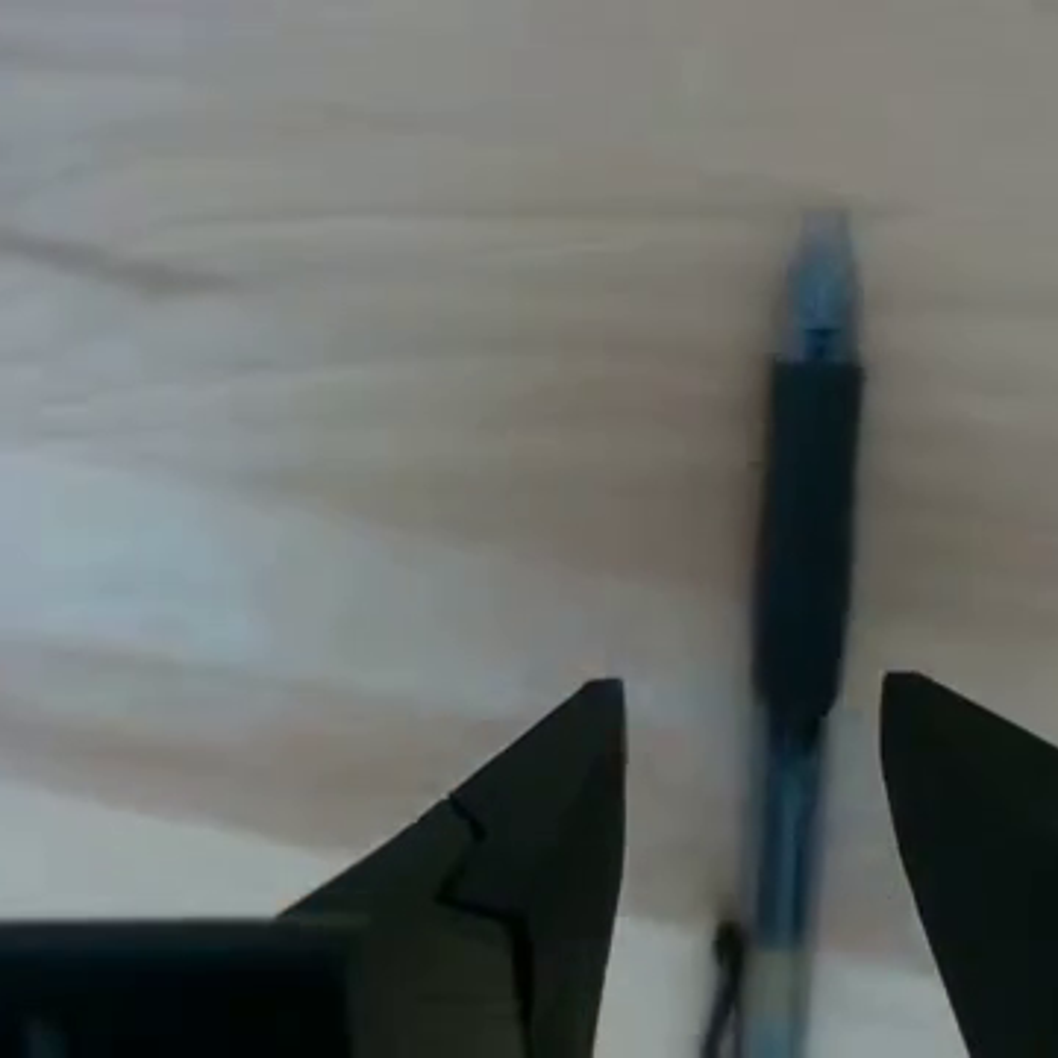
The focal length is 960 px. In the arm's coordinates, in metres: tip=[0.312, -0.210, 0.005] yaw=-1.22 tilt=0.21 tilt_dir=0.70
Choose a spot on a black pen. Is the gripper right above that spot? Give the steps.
Black pen: at (803, 559)
Going straight down, the gripper lands at: (746, 680)
Error right in the image ~ 0.007 m
Error up in the image ~ 0.016 m
Image right, in the arm's axes = (cos(yaw), sin(yaw)) = (cos(-1.22), sin(-1.22)) = (0.344, -0.939)
Image up, in the arm's axes = (-sin(yaw), cos(yaw)) = (0.939, 0.344)
Move = error right * image right + error up * image up = 0.007 * (0.344, -0.939) + 0.016 * (0.939, 0.344) = (0.017, -0.001) m
New position = tip + move = (0.312, -0.210) + (0.017, -0.001) = (0.329, -0.211) m
Length of the move = sqrt(0.017**2 + (-0.001)**2) = 0.017 m
Lined up (within 0.02 m)? 0.017 < 0.02, so yes
